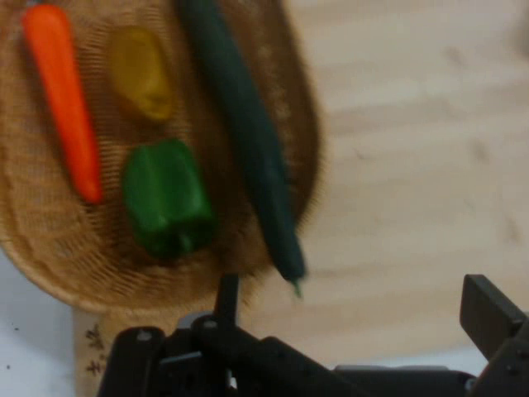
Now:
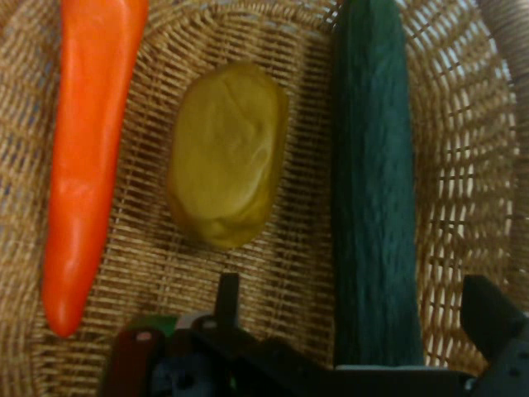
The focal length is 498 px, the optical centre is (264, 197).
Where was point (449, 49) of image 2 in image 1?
out of view
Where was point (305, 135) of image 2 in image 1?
[182, 59]
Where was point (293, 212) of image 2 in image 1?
[192, 98]
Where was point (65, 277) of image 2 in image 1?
[82, 167]
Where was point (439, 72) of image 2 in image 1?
out of view
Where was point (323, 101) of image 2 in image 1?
[184, 38]
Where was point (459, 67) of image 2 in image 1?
out of view
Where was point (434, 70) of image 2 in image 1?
out of view
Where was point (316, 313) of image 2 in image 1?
[225, 140]
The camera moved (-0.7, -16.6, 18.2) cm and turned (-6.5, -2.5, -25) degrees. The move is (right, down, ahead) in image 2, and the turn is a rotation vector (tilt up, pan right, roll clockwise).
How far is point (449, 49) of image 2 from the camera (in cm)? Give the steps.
Same point in image 1: out of view, so can't triangulate
Estimated depth: about 25.9 cm
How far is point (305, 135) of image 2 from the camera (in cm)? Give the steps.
Same point in image 1: (182, 59)
Lens distortion: small
With the camera's turn undone = (182, 59) rotated by (6.5, 2.5, 25) degrees = (281, -20)
Disparity in y = -20 - 135 = -155 px
Pixels from centre = -20 - 197 = -217 px
Depth = (focal length * move down - pixels from centre * move ahead) / disparity = (498 * (-16.6) - (-217) * 18.2) / (-155) = (-8266.8 - (-3949.4)) / (-155) = -4317.4 / (-155) = 27.9 cm
